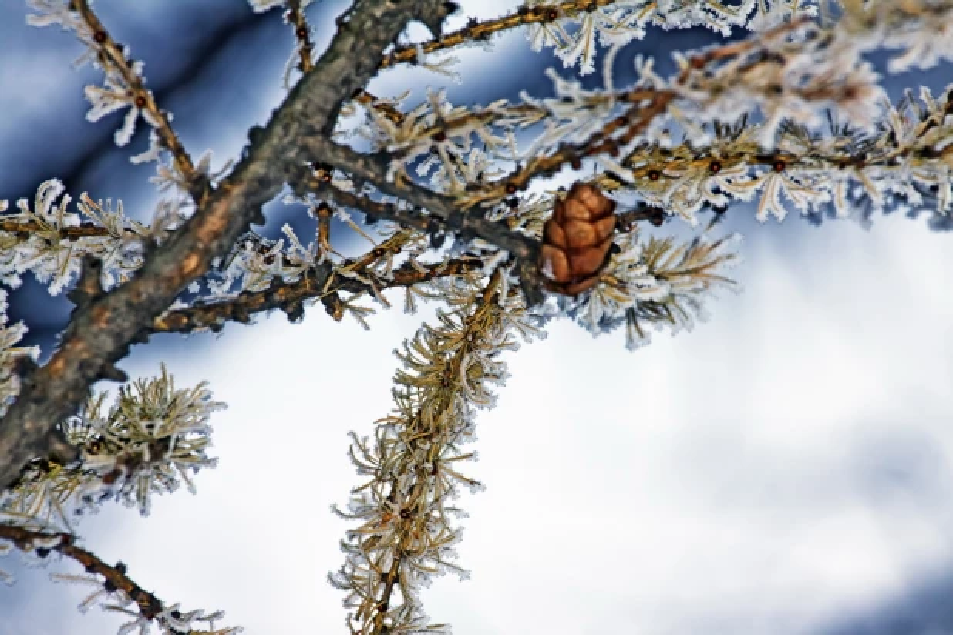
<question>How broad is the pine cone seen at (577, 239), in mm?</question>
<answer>13</answer>
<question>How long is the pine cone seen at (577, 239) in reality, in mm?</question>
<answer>21</answer>
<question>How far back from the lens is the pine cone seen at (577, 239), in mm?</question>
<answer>197</answer>
